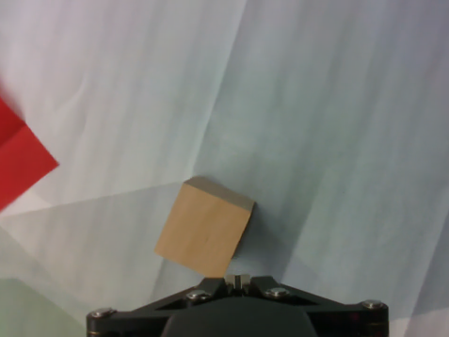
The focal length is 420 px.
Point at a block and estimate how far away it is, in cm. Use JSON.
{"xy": [208, 219], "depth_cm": 32.4}
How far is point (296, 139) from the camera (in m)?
0.375
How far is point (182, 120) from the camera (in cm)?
37.7
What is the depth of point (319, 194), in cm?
37.8
